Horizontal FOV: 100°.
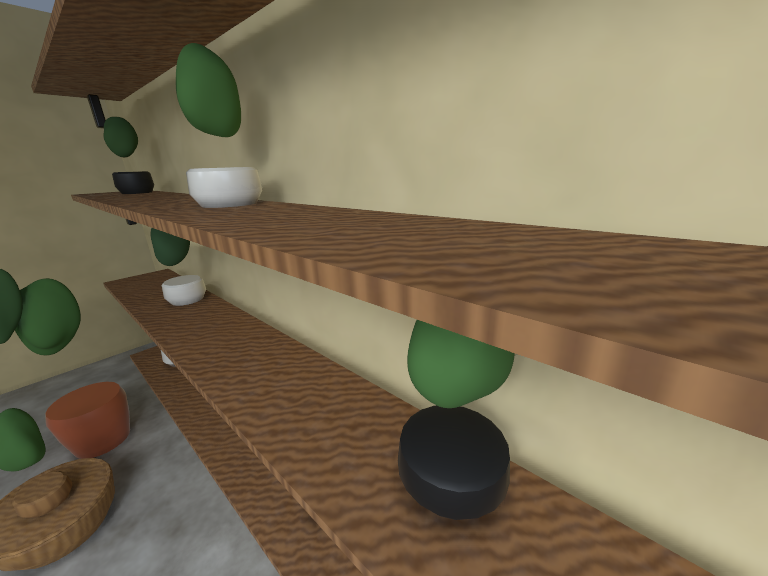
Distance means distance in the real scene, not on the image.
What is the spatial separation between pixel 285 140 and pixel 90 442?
9.139ft

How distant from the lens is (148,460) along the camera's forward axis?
2453 millimetres

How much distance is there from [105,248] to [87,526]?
9.475 feet

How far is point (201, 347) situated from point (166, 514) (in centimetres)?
149.4

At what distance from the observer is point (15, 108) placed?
9.601ft

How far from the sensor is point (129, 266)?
380.6 centimetres

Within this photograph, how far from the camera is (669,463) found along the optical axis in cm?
66.4

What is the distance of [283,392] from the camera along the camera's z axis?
1.101m

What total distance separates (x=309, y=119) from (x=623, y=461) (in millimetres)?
1303

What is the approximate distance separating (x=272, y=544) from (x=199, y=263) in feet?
5.934

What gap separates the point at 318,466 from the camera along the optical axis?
82.5 centimetres

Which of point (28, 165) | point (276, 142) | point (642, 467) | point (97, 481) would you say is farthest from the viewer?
point (28, 165)

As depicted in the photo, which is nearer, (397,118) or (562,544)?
(562,544)

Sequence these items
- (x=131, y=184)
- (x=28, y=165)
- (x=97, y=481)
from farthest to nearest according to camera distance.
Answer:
(x=28, y=165) > (x=97, y=481) > (x=131, y=184)

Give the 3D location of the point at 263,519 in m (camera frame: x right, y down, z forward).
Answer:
(-0.485, 0.932, 1.293)

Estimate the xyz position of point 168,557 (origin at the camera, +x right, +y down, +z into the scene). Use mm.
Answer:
(-1229, 1537, 1832)

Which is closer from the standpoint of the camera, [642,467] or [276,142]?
[642,467]

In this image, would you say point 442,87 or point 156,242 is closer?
point 442,87

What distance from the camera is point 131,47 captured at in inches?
48.27

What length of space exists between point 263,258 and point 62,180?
4.211 m

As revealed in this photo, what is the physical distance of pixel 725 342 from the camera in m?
0.215

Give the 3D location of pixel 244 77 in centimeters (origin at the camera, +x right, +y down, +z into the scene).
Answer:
(-55.4, -83.6, 127.6)

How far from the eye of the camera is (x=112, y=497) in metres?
2.055
